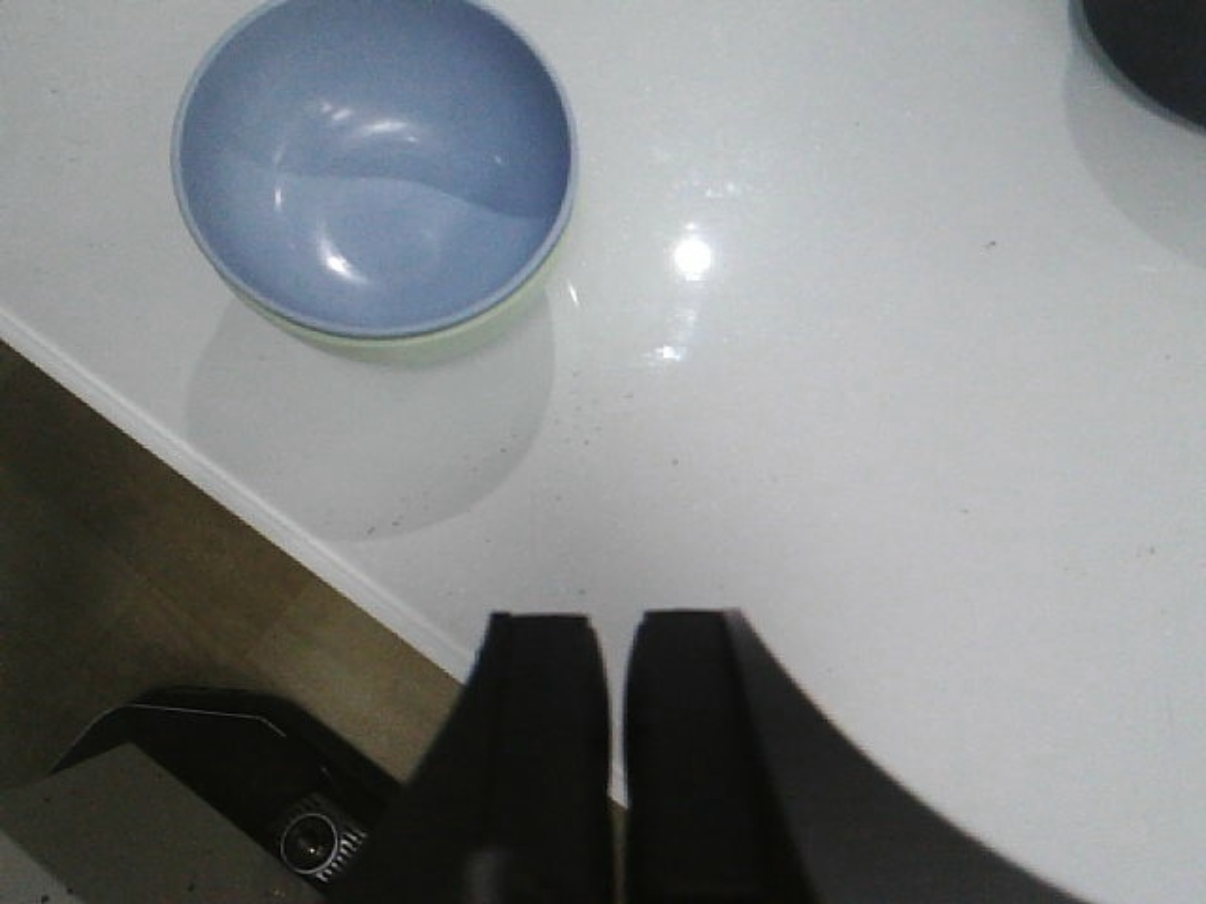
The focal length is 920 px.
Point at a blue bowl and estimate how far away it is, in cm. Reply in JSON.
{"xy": [374, 149], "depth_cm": 36.0}
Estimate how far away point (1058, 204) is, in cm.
38.1
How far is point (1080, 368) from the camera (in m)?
0.35
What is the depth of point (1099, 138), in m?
0.39
